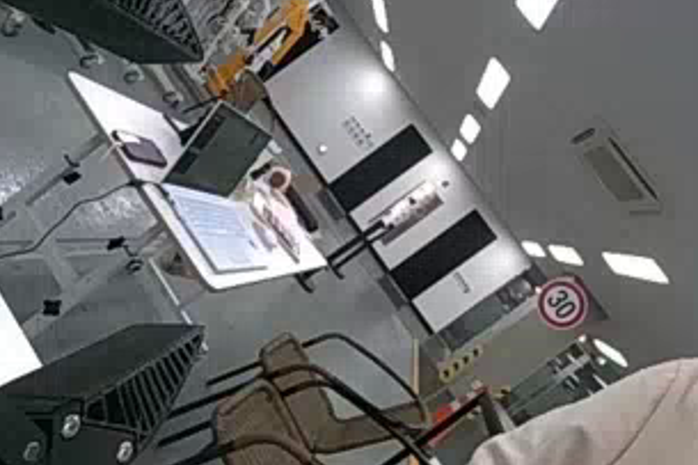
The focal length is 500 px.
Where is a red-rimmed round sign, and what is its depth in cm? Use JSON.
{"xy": [561, 303], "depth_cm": 458.3}
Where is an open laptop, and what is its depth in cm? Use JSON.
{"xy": [220, 147], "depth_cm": 122.9}
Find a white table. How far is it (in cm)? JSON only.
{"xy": [271, 271], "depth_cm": 141.9}
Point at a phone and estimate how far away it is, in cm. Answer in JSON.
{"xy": [140, 147], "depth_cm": 114.5}
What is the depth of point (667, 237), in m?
4.067
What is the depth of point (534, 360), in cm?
754.9
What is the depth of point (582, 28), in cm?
324.1
